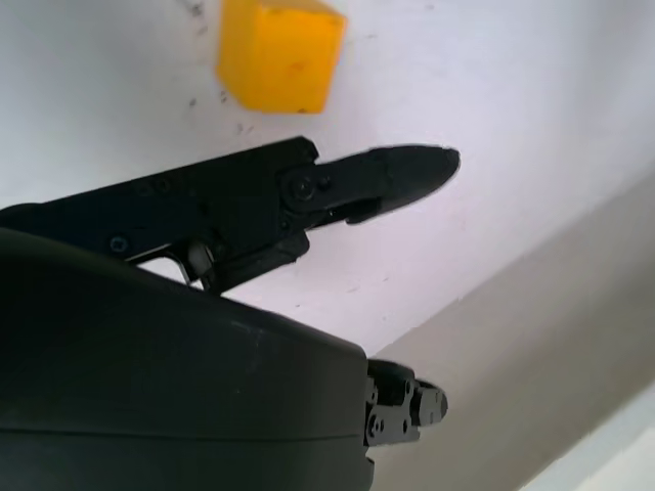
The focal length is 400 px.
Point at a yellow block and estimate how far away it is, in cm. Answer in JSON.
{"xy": [280, 45], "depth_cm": 18.6}
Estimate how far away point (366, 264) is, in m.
0.436
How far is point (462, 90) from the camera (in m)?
0.331
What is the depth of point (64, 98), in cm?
19.7
